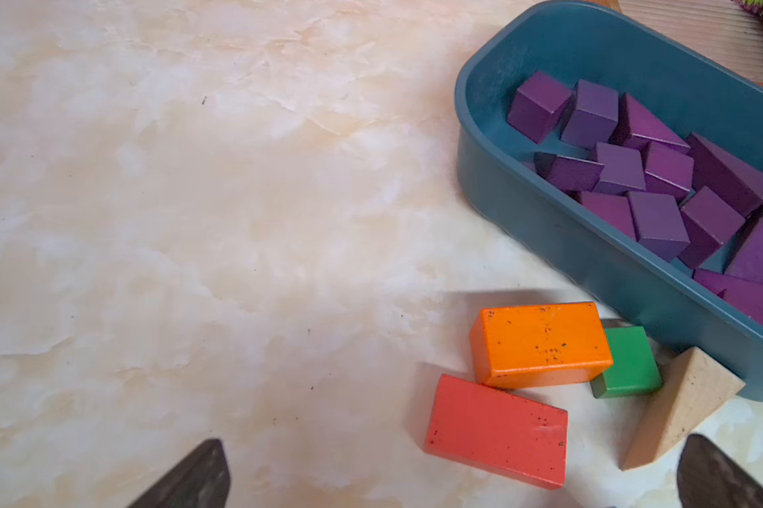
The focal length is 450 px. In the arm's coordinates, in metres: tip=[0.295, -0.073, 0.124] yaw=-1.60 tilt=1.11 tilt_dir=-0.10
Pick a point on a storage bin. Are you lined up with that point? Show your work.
Storage bin: at (576, 243)
Where the gripper would land if lowered straight down: (406, 505)
Offset right in the picture: about 0.074 m
Offset up in the picture: about 0.099 m
Picture right, in the arm's axes = (cos(yaw), sin(yaw)) = (cos(-1.60), sin(-1.60)) = (-0.029, -1.000)
Picture up, in the arm's axes = (-sin(yaw), cos(yaw)) = (1.000, -0.029)
Move = offset right * picture right + offset up * picture up = 0.074 * (-0.029, -1.000) + 0.099 * (1.000, -0.029) = (0.097, -0.077) m
Goal = tip + move = (0.295, -0.073) + (0.097, -0.077) = (0.392, -0.150) m
Length of the move = sqrt(0.097^2 + (-0.077)^2) = 0.124 m
Lined up (within 0.02 m)? 0.124 >= 0.02, so no
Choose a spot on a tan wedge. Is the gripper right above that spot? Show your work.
Tan wedge: at (677, 415)
Where the gripper would land if lowered straight down: (406, 505)
Offset right in the picture: about 0.114 m
Offset up in the picture: about 0.030 m
Picture right, in the arm's axes = (cos(yaw), sin(yaw)) = (cos(-1.60), sin(-1.60)) = (-0.029, -1.000)
Picture up, in the arm's axes = (-sin(yaw), cos(yaw)) = (1.000, -0.029)
Move = offset right * picture right + offset up * picture up = 0.114 * (-0.029, -1.000) + 0.030 * (1.000, -0.029) = (0.027, -0.115) m
Goal = tip + move = (0.295, -0.073) + (0.027, -0.115) = (0.322, -0.188) m
Length of the move = sqrt(0.027^2 + (-0.115)^2) = 0.118 m
Lined up (within 0.02 m)? 0.118 >= 0.02, so no
